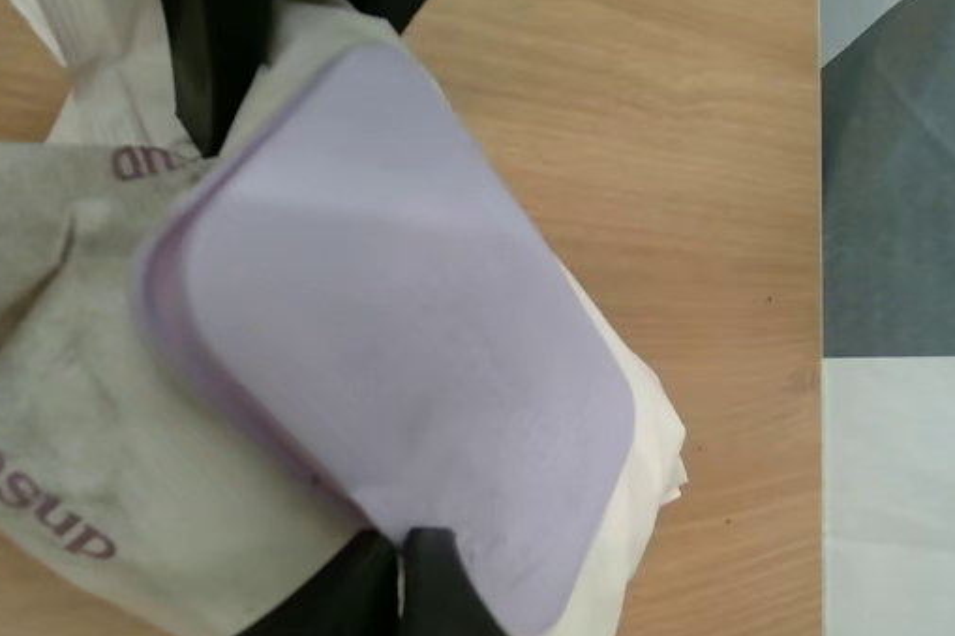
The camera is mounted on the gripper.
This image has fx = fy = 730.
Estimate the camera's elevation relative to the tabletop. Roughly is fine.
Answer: It's 20 centimetres up.
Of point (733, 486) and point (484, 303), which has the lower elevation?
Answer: It's point (733, 486).
